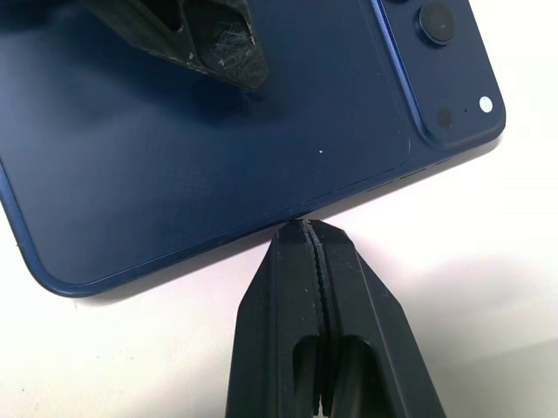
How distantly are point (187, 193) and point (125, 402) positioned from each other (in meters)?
0.056

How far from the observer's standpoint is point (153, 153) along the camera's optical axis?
89 millimetres

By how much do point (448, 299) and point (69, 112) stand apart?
123 millimetres

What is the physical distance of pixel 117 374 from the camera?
0.290 feet

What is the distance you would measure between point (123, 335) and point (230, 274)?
0.032 metres

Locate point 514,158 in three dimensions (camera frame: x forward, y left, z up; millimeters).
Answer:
(126, -88, 18)

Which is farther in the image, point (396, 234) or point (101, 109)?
point (396, 234)

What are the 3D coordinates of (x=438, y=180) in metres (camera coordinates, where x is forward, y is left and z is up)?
(0.118, -0.056, 0.010)

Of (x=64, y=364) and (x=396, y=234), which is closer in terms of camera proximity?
(x=64, y=364)

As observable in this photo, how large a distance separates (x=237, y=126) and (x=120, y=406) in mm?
79

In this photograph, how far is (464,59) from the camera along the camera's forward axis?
121mm

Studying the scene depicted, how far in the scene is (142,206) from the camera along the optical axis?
0.285ft

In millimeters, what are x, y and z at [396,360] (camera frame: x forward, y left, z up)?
(55, -19, -24)

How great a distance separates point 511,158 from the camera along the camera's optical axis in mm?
126

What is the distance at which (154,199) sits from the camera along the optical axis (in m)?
0.088

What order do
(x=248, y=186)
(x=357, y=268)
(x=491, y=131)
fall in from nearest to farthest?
(x=357, y=268)
(x=248, y=186)
(x=491, y=131)

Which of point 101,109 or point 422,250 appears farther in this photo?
point 422,250

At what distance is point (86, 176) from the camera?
0.084 metres

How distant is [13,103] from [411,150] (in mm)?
113

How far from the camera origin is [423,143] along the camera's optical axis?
11.6 cm

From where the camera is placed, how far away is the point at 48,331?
0.085m

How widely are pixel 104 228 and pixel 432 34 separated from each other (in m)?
0.118

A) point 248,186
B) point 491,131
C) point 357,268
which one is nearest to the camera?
point 357,268
